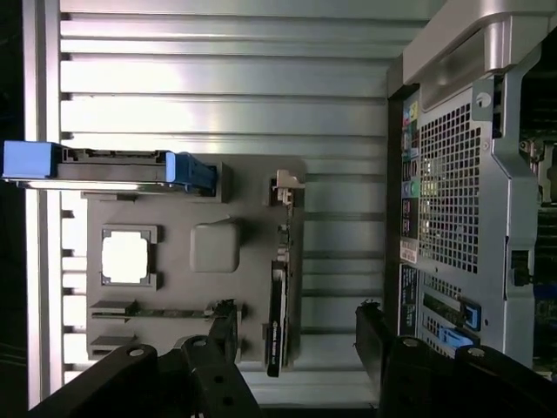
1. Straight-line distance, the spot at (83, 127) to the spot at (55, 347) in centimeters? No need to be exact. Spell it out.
Twenty-three centimetres.
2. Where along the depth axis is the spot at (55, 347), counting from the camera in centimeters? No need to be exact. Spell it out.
Thirty-five centimetres.
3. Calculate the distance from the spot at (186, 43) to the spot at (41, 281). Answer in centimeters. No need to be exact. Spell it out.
Twenty-nine centimetres.
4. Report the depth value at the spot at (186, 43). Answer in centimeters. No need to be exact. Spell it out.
Thirty-five centimetres.
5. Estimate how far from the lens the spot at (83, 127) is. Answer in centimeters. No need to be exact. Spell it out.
Thirty-five centimetres.
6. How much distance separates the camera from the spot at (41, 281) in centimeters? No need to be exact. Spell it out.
Thirty-five centimetres.
